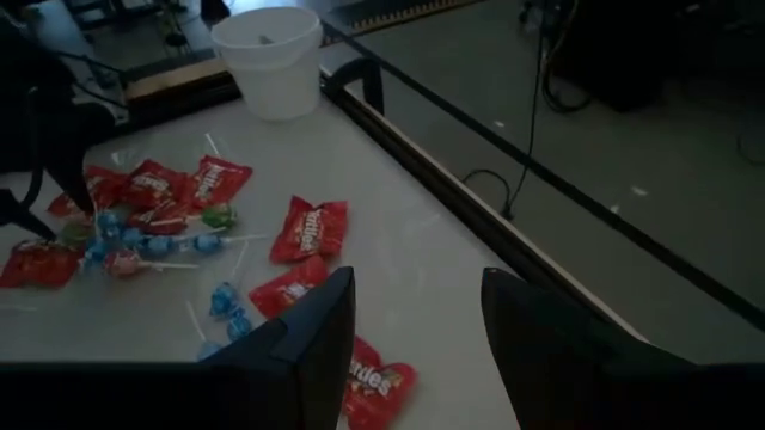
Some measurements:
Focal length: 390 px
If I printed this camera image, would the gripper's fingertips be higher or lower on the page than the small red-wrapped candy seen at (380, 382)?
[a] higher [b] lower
a

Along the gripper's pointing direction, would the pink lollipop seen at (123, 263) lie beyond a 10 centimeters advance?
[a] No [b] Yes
b

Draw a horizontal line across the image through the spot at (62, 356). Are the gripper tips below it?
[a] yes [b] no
b

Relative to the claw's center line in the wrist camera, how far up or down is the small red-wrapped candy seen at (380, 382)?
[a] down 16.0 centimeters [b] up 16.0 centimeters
a

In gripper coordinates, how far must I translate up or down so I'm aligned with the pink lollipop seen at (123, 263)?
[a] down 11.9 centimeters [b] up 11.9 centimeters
a

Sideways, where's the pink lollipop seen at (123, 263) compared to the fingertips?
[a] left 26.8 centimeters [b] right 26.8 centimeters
a

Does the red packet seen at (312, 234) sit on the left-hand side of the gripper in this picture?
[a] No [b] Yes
b

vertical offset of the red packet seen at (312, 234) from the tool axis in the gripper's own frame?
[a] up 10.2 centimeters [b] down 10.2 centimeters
b

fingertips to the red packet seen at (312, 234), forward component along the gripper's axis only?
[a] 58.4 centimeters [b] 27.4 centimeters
b

